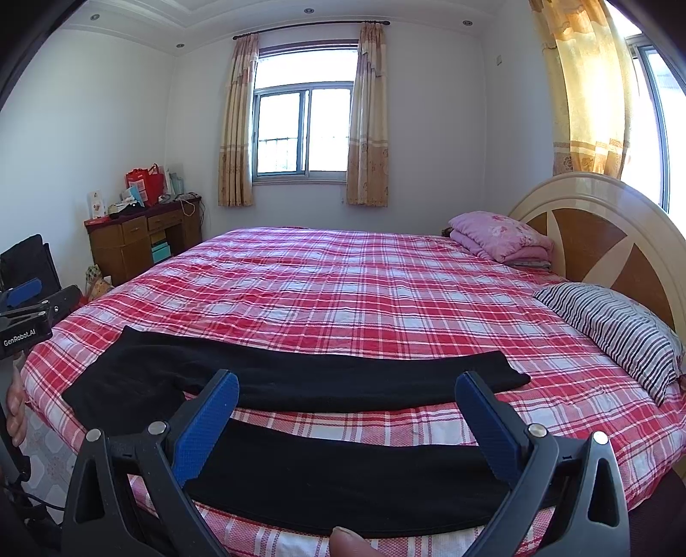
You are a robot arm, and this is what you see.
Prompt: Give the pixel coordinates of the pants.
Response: column 299, row 381

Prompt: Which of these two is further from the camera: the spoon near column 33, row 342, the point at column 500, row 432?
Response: Not found

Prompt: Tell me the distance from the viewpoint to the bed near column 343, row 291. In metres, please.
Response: 0.65 meters

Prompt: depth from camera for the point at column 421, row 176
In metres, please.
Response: 2.03 meters

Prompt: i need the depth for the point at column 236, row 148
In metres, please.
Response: 2.01 meters

